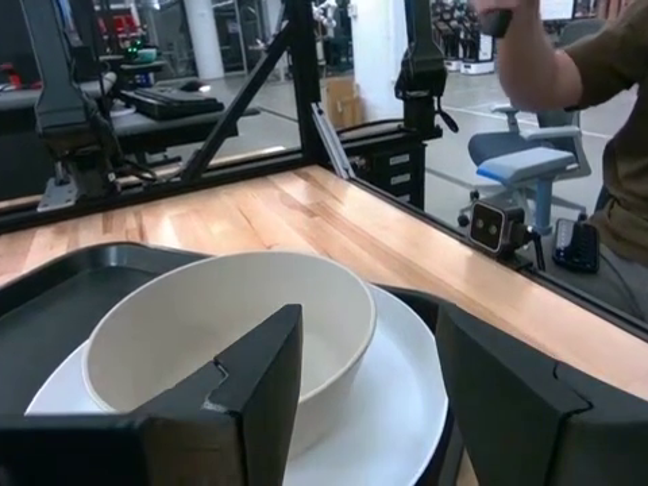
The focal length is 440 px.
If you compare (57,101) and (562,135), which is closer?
(57,101)

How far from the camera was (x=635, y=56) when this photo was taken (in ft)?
1.938

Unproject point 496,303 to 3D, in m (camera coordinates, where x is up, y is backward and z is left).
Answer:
(-0.052, -0.377, -0.150)

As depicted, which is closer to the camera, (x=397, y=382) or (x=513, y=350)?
(x=513, y=350)

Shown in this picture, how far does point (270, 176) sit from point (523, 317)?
19.47 inches

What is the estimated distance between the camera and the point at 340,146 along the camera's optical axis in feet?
2.351

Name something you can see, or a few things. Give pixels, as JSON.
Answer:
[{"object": "bowl", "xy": [232, 331]}]

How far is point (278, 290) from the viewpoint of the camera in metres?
0.339

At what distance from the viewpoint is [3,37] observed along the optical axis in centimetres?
104.8

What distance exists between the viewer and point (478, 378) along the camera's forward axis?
0.266ft

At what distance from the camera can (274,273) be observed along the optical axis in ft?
1.109

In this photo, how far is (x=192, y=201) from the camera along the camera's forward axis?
2.167 ft

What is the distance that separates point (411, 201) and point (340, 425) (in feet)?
2.193

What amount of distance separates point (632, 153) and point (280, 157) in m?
0.566

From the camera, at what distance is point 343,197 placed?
63.1cm

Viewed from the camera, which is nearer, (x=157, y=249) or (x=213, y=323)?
(x=213, y=323)

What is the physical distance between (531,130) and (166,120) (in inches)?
68.15

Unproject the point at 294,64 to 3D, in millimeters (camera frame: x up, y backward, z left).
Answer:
(288, -705, 47)
